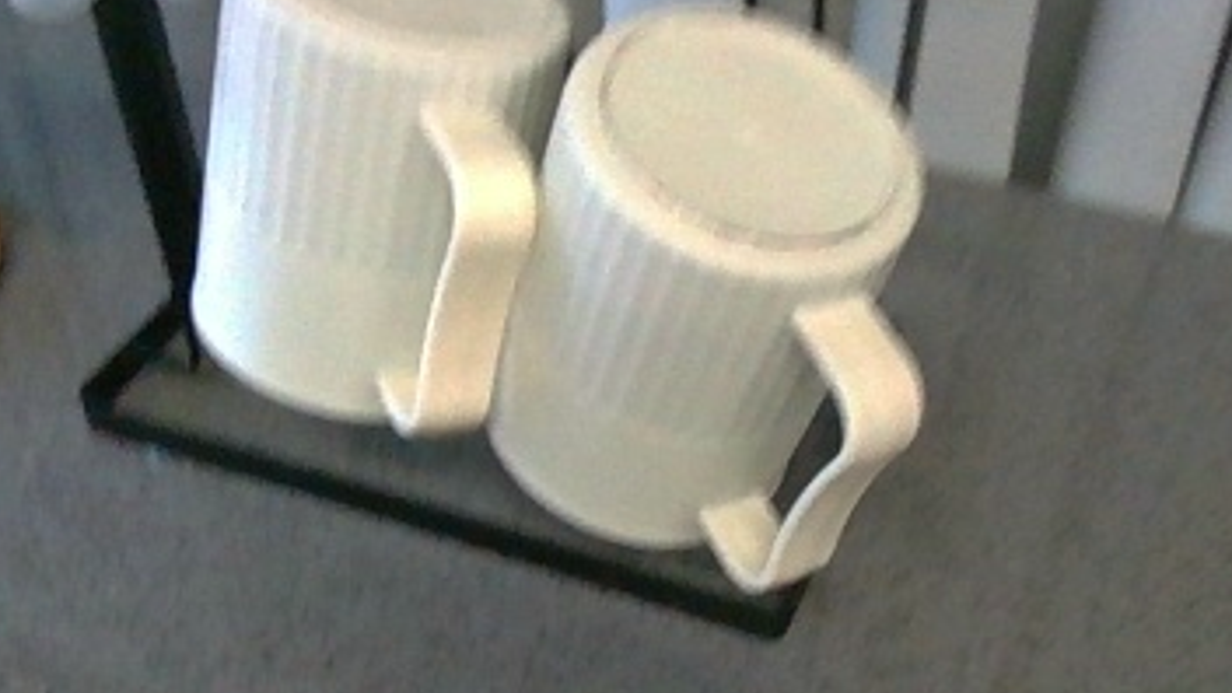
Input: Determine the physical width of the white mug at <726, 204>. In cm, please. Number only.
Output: 7.6
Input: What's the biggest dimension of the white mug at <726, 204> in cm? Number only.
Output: 12.0
